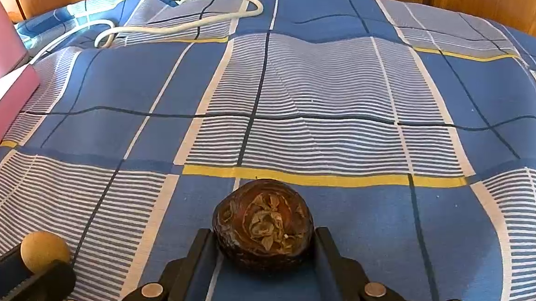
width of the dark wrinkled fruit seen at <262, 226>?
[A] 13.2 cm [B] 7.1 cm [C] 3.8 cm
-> [C] 3.8 cm
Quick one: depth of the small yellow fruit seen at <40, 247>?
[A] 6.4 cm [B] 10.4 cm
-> [B] 10.4 cm
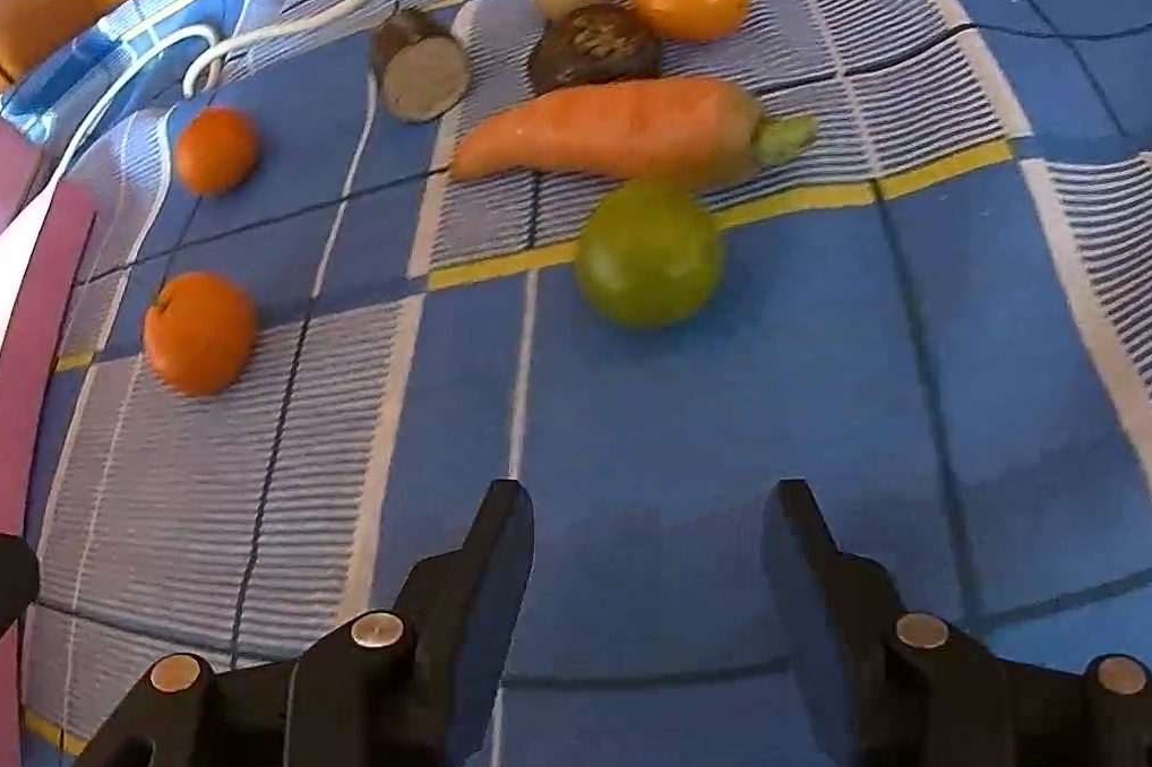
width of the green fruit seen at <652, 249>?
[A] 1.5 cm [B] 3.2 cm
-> [B] 3.2 cm
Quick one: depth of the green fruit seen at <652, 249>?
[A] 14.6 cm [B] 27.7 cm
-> [A] 14.6 cm
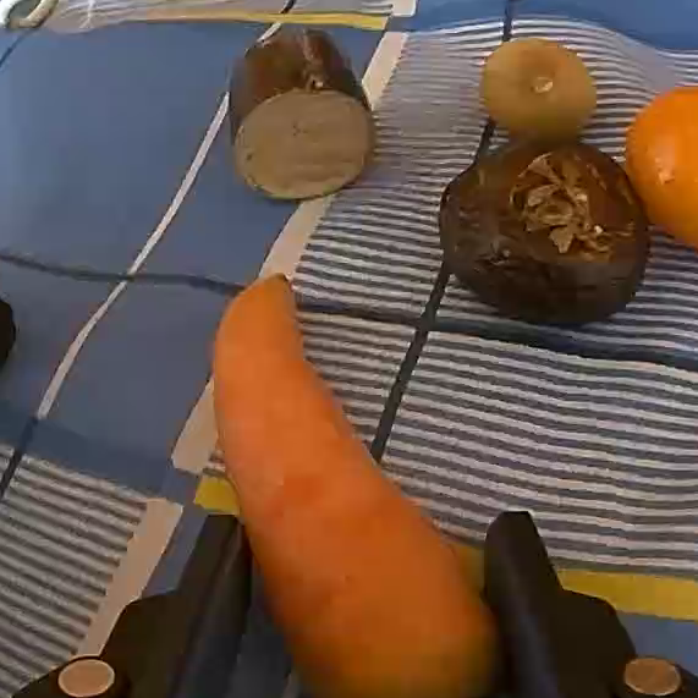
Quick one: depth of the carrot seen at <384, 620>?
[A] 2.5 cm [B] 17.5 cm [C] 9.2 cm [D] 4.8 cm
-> [C] 9.2 cm
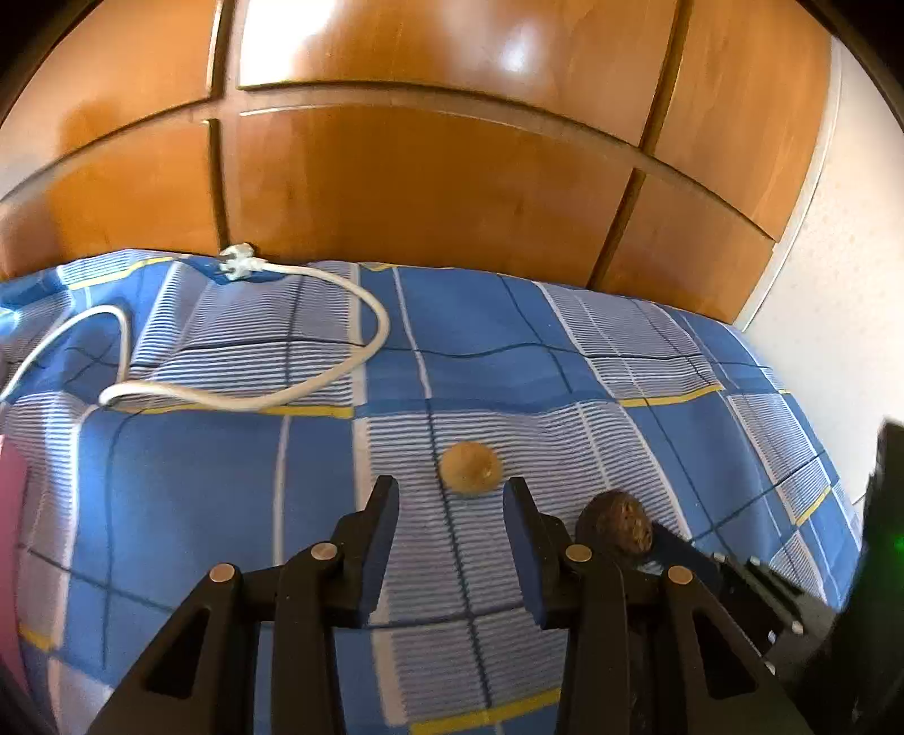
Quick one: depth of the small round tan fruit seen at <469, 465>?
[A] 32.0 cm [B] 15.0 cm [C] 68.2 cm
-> [B] 15.0 cm
